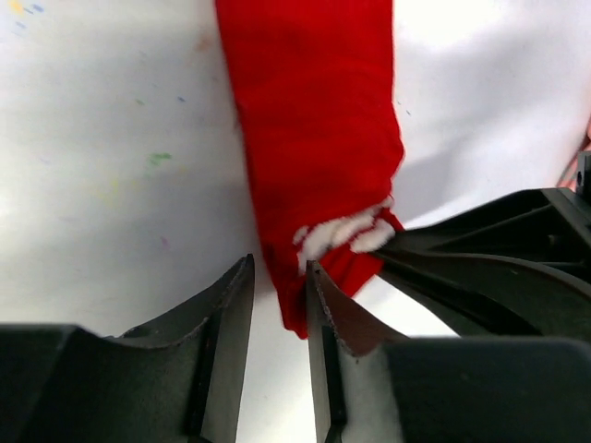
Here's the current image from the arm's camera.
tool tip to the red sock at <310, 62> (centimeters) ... 8.0
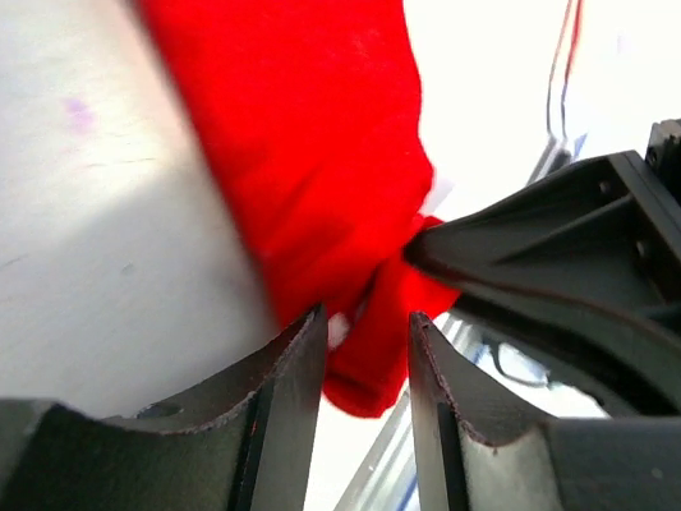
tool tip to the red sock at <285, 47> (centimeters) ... 7.8
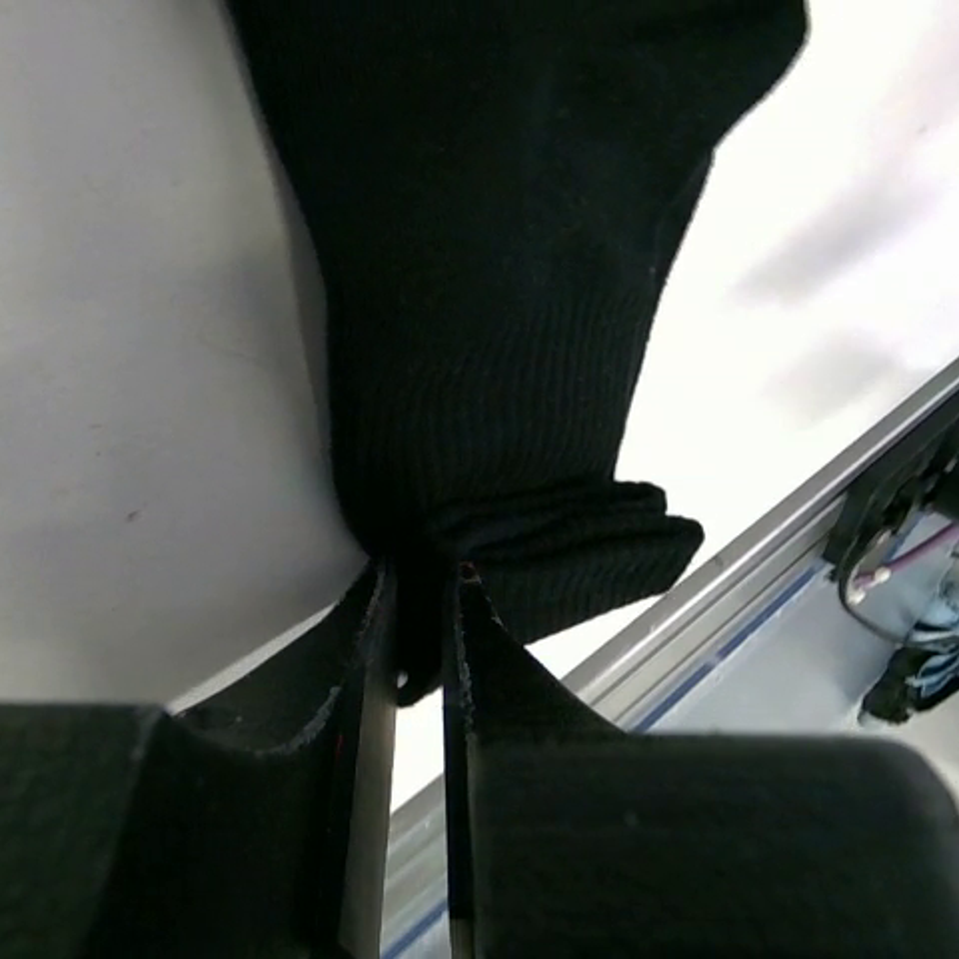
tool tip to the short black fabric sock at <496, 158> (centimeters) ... 7.5
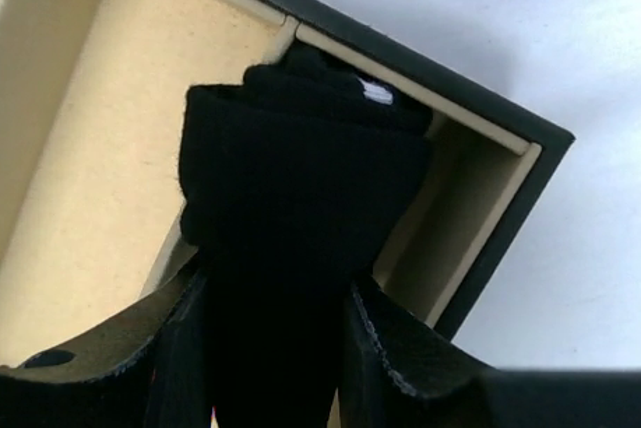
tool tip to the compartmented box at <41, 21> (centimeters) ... 8.6
